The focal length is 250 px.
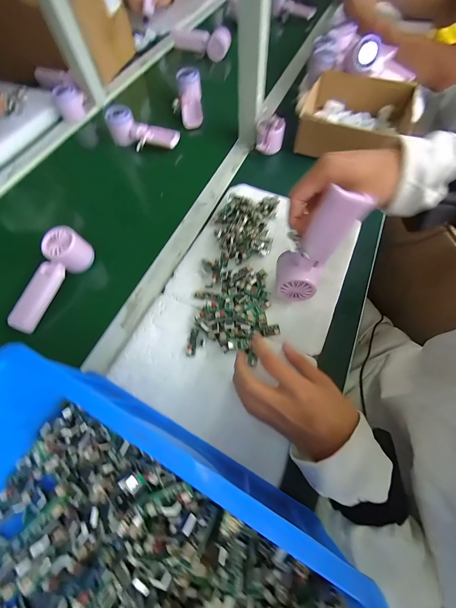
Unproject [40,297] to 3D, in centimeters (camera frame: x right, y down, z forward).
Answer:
(-28.7, -0.9, 38.6)

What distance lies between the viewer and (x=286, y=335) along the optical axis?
13.85 inches

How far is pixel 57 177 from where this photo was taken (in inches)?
27.09

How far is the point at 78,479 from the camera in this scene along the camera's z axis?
0.261m

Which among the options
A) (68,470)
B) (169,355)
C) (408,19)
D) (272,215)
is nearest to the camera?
(68,470)

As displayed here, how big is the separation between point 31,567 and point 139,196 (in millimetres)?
789

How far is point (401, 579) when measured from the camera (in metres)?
0.211

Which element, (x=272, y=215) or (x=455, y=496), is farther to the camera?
(x=272, y=215)

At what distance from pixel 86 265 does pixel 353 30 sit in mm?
805

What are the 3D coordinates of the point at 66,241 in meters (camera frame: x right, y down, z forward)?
(-0.250, -0.096, 0.388)

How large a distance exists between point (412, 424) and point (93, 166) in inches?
34.68

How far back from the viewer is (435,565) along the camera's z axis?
0.687 ft

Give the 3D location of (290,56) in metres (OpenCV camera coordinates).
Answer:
(0.230, -0.914, 0.927)

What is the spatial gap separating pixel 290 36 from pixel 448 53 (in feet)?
1.709

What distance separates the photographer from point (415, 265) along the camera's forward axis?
18.64 inches

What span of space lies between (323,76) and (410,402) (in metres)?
0.684

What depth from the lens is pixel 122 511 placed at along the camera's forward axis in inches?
8.72

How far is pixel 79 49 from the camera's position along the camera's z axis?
0.561 meters

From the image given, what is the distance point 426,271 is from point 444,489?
386mm

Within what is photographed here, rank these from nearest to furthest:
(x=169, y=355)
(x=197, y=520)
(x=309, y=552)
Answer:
(x=309, y=552), (x=197, y=520), (x=169, y=355)

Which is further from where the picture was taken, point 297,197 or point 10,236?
point 10,236

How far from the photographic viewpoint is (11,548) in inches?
9.64
